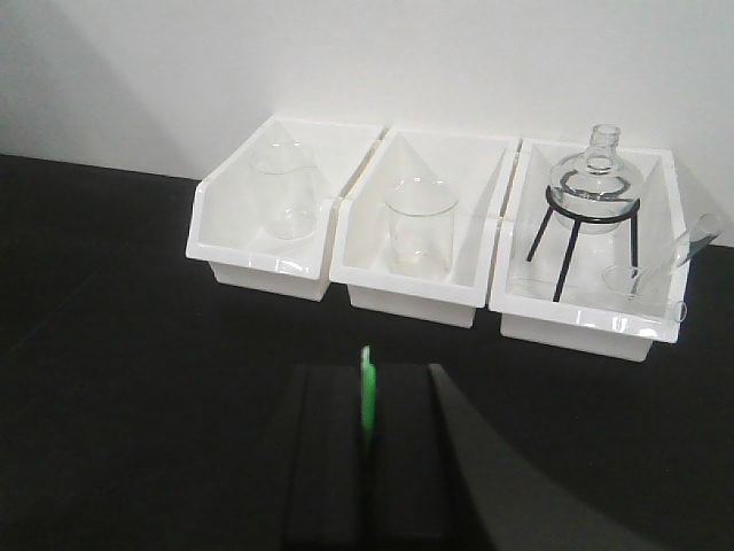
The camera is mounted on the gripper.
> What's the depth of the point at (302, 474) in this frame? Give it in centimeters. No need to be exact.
That's 8 centimeters.
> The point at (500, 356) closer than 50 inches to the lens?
Yes
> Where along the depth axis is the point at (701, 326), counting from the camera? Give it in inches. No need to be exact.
Looks like 22 inches.
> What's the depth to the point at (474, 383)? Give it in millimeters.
It's about 511 millimeters away.
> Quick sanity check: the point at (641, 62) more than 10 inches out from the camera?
Yes
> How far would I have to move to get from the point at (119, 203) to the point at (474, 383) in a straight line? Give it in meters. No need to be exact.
They're about 0.56 meters apart.
